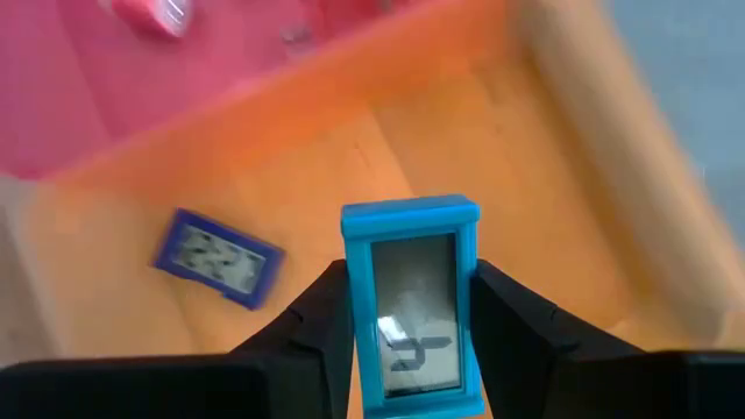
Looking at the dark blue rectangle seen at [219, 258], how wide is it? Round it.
3 cm wide.
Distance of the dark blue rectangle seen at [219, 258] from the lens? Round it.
I'd say 20 cm.
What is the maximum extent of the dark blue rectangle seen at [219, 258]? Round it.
Looks like 6 cm.
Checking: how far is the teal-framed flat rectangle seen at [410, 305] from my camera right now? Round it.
Somewhere near 10 cm.
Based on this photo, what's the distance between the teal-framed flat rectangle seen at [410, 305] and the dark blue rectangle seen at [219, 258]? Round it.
Roughly 14 cm.
